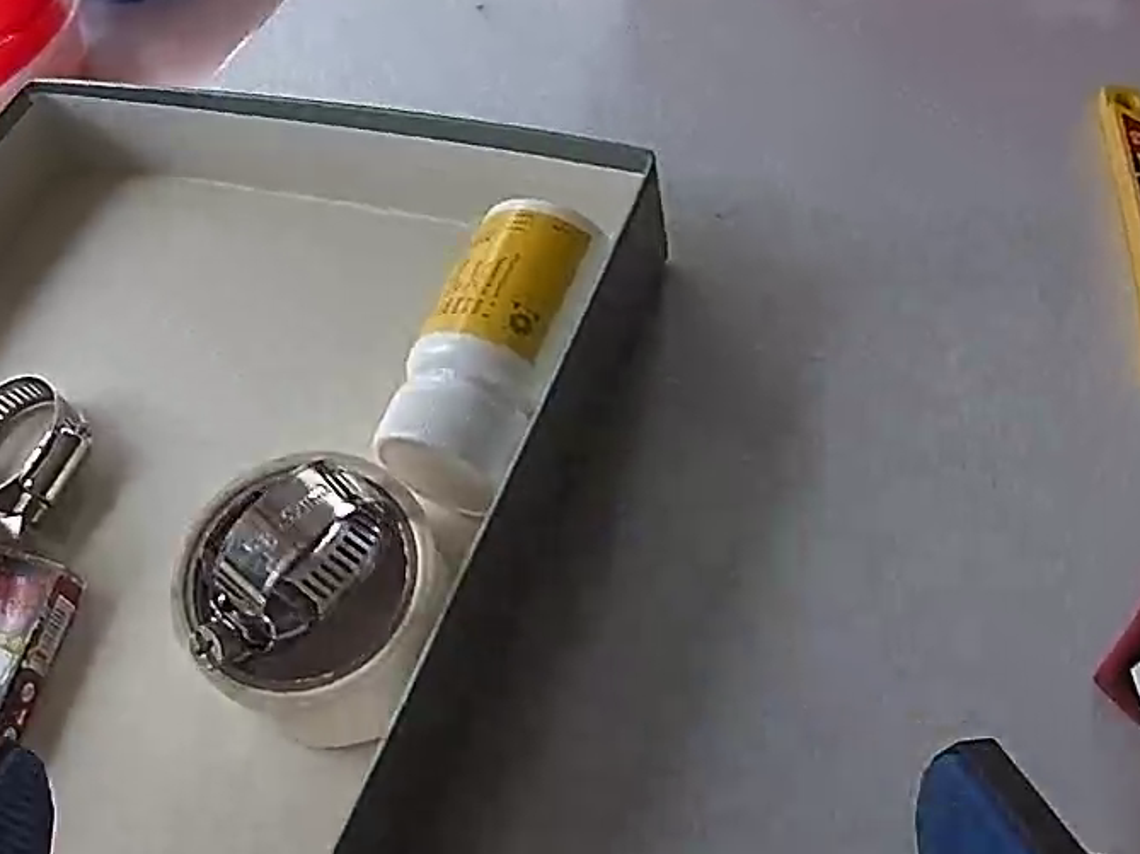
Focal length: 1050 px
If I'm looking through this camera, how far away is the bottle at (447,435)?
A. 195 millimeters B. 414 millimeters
A
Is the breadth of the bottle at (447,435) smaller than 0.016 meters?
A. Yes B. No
B
